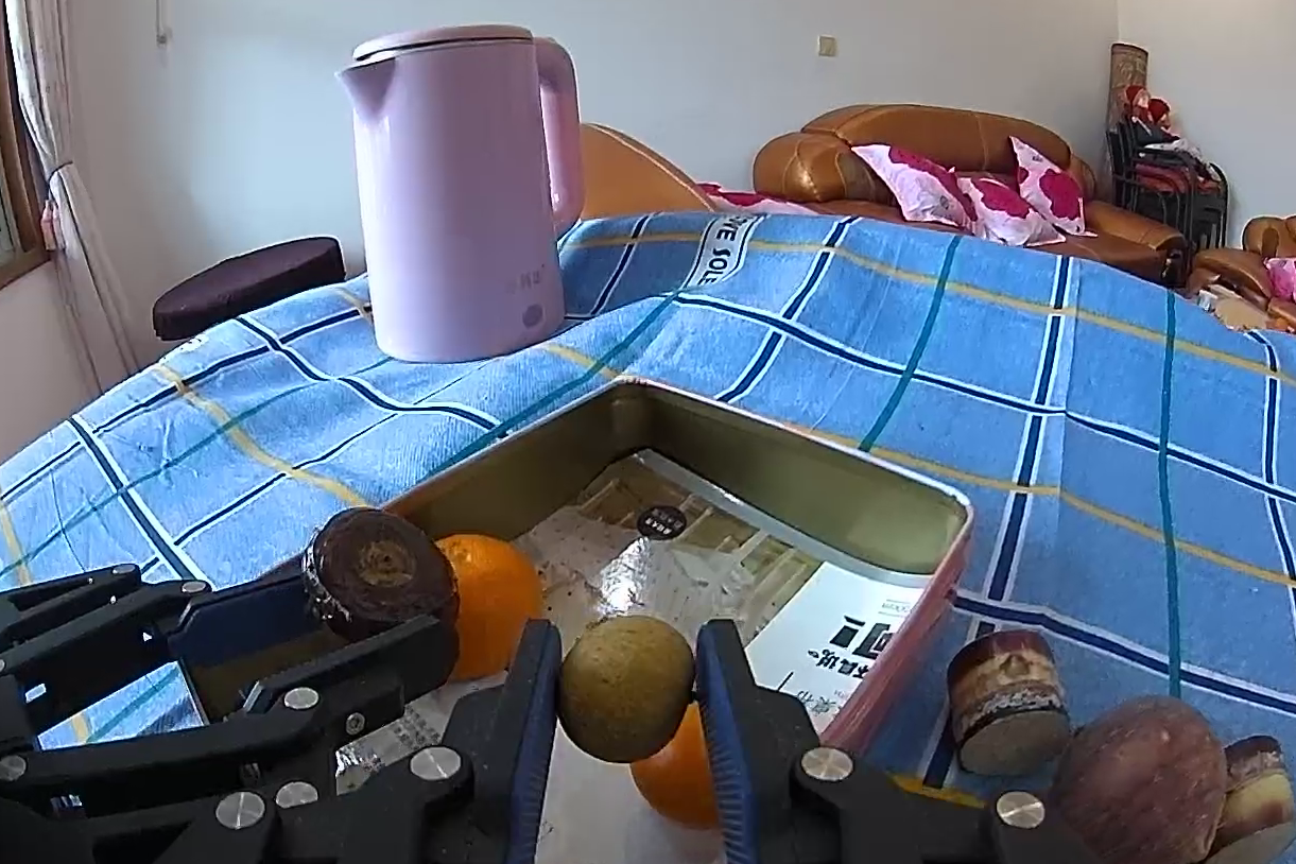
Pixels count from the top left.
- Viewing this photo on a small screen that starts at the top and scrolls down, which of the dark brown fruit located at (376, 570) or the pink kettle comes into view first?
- the pink kettle
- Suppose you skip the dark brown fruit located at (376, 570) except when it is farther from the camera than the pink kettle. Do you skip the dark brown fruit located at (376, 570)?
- yes
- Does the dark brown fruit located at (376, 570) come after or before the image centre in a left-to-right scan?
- before
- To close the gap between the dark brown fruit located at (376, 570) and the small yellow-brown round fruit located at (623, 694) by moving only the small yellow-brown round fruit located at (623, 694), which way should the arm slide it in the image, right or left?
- left
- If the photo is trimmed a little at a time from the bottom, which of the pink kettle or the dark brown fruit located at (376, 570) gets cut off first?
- the dark brown fruit
